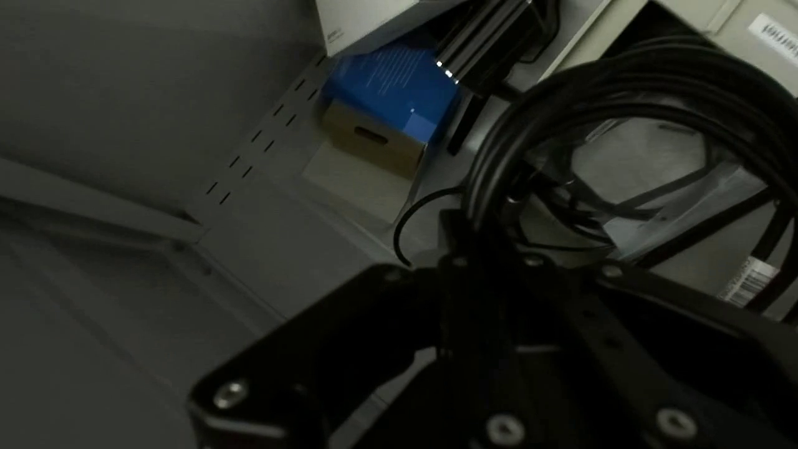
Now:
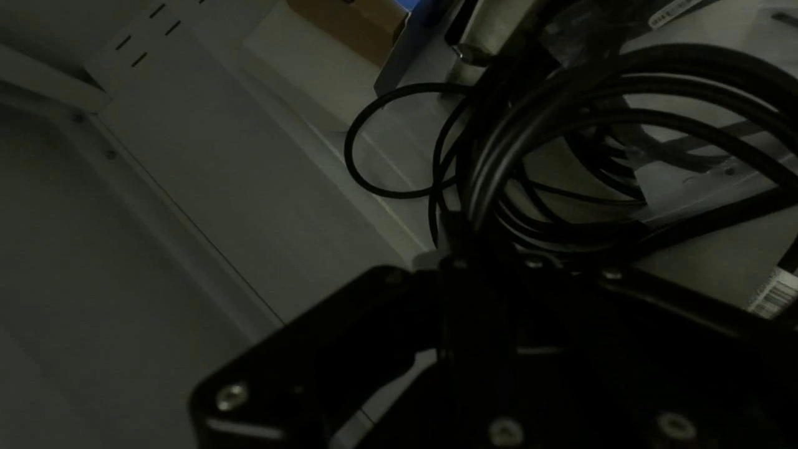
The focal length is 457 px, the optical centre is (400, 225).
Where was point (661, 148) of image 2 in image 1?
[617, 208]
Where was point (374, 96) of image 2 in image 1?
[407, 200]
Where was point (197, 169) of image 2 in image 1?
[277, 273]
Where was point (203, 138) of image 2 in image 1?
[279, 249]
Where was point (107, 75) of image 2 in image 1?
[201, 212]
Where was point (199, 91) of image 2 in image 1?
[272, 214]
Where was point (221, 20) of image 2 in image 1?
[283, 161]
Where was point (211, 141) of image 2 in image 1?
[285, 250]
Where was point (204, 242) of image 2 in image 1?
hidden
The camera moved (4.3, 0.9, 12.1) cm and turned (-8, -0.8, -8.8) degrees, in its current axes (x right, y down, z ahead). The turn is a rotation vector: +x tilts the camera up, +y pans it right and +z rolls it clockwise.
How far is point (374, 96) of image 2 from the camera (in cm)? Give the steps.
Match in image 1: (407, 200)
Lens distortion: small
Corrected for the turn = (407, 200) rotated by (8, 0.8, 8.8) degrees = (422, 137)
Shift in x = 422 - 374 = 48 px
Pixels from centre = 422 - 400 = 22 px
Depth = (focal length × move right - pixels from centre × move ahead) / shift = (457 × 4.3 - 22 × 12.1) / 48 = (1965.1 - 266.2) / 48 = 1698.9 / 48 = 35.4 cm
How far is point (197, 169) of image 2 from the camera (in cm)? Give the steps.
Match in image 1: (277, 273)
Lens distortion: small
Corrected for the turn = (277, 273) rotated by (8, 0.8, 8.8) degrees = (283, 190)
Shift in x = 283 - 197 = 86 px
Pixels from centre = 283 - 400 = -117 px
Depth = (focal length × move right - pixels from centre × move ahead) / shift = (457 × 4.3 - (-117) × 12.1) / 86 = (1965.1 - (-1415.7)) / 86 = 3380.8 / 86 = 39.3 cm
